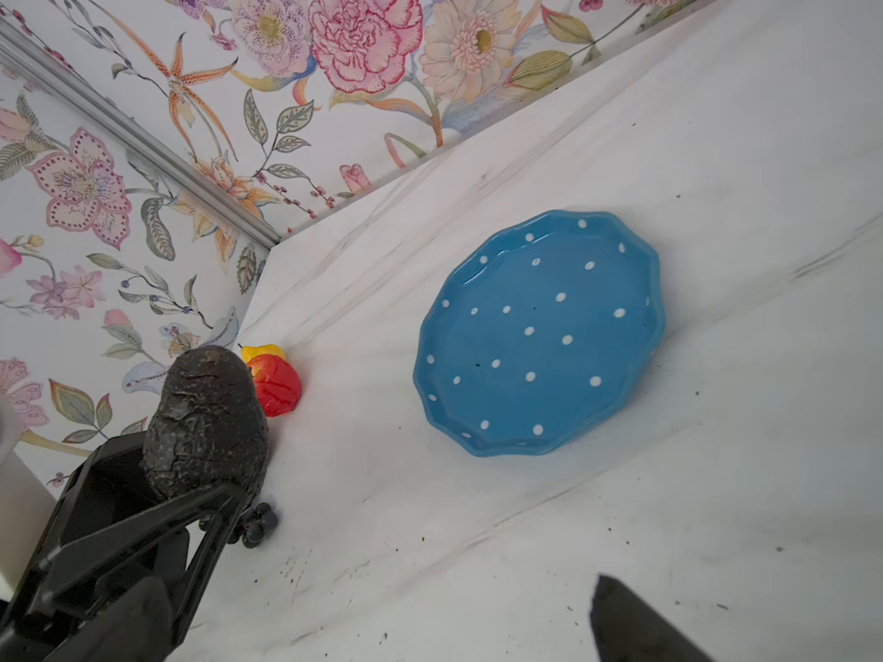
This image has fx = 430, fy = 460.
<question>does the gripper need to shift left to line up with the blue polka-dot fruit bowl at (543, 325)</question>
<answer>no</answer>
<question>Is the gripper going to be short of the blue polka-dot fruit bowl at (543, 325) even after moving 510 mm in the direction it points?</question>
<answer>no</answer>
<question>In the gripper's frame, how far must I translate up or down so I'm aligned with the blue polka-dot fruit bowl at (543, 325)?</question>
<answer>down 32 mm</answer>
